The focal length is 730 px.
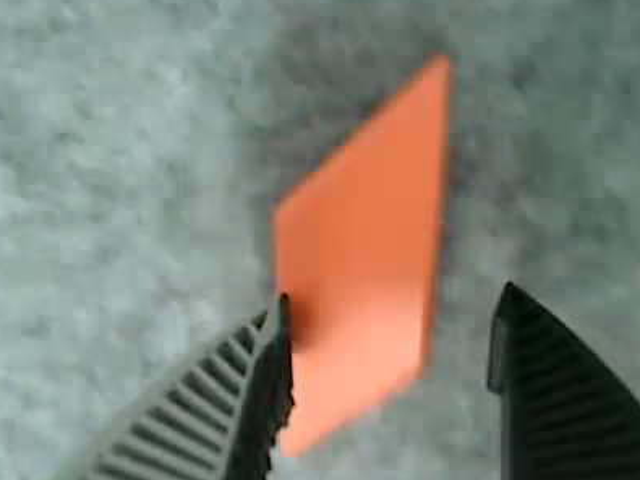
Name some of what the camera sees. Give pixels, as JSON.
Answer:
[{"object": "orange parallelogram", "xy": [363, 232]}]

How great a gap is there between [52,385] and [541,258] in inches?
3.34

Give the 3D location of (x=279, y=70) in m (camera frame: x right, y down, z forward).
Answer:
(-0.006, -0.025, 0.107)

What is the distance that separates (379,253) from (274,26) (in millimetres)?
37

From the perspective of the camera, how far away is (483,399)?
0.129 meters

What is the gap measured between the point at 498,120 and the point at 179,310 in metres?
0.060

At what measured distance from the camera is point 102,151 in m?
0.112

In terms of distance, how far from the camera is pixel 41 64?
0.350ft

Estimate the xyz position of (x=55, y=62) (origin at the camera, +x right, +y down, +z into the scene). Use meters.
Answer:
(-0.037, -0.025, 0.107)

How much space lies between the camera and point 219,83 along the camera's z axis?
0.108m

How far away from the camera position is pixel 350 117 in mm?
109

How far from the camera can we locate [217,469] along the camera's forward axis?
0.289ft

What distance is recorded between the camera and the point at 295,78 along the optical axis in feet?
0.352

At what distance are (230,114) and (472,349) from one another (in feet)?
0.186

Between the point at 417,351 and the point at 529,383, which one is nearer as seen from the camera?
the point at 529,383

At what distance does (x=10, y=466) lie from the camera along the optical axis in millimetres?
135

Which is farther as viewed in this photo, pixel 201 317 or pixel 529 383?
pixel 201 317
